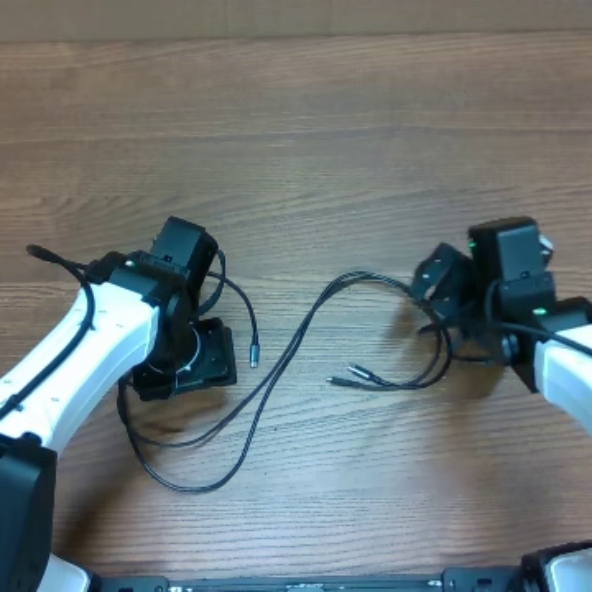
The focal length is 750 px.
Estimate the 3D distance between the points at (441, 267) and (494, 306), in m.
0.116
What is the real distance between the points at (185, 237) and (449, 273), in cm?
28.8
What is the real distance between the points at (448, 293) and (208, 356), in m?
0.262
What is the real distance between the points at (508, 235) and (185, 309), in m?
0.292
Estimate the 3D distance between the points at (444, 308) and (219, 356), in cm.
24.4
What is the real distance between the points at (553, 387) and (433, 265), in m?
0.246
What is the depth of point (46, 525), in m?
0.466
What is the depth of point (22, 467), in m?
0.428
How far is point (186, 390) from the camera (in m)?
0.782
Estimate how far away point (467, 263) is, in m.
0.792
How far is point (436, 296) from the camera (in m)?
0.795
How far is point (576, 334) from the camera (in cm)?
59.4
